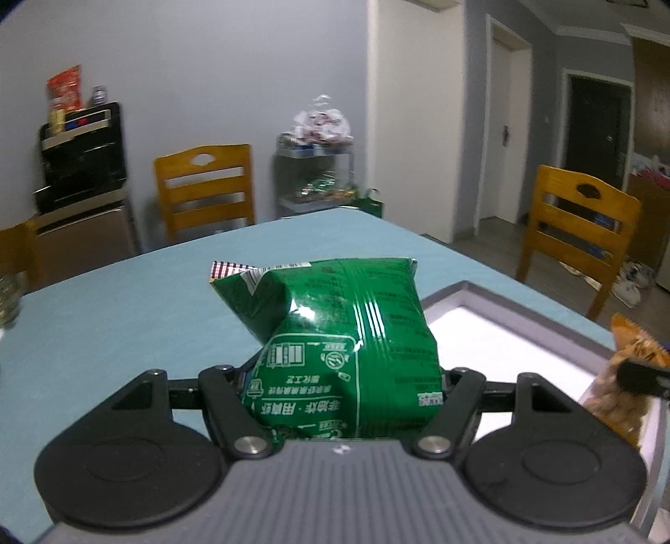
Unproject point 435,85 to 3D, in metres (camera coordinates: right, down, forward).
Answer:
(0.714, -1.435, 1.900)

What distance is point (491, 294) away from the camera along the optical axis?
350 millimetres

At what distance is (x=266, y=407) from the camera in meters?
0.088

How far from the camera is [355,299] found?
0.108m

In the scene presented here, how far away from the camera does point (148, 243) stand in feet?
4.016

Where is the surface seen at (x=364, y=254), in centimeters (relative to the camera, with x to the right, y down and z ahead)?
(4.2, -4.0, 51.6)

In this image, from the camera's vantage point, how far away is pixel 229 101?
1.159 meters

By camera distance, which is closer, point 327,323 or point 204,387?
point 204,387

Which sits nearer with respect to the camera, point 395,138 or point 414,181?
point 395,138

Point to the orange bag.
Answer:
(613, 409)

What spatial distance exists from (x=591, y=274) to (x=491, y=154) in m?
2.258

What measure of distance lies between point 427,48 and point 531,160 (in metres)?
1.778

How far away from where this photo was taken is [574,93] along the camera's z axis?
231.2cm

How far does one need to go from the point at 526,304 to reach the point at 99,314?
610 millimetres

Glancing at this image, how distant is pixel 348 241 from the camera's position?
0.565m

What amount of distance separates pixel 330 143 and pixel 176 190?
69.1 cm

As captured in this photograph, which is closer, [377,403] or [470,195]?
[377,403]

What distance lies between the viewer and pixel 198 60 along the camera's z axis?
38.80 inches

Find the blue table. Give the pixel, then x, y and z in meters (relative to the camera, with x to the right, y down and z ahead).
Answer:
(126, 314), at (-0.293, 0.049, 0.351)

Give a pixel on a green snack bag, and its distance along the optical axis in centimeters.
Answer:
(335, 335), 9.9 centimeters
